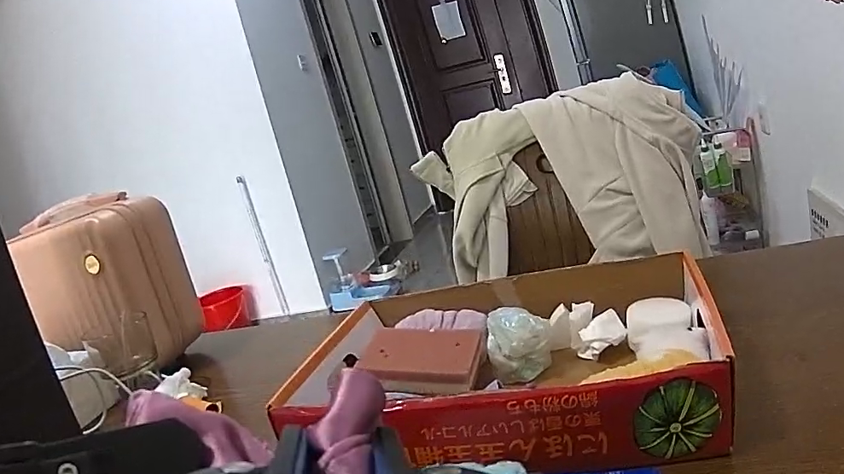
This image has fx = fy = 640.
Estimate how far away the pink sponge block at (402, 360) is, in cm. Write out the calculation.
Actual size ≈ 10.1 cm
Edges: (359, 360), (480, 362)
Size in pixels = √((480 − 359)² + (362 − 360)²) = 121 px
Distance from the camera = focal length × actual size / size in pixels = 640 × 10.1 / 121 = 53.4 cm
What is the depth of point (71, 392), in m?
0.693
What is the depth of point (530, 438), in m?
0.383
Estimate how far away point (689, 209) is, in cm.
103.6
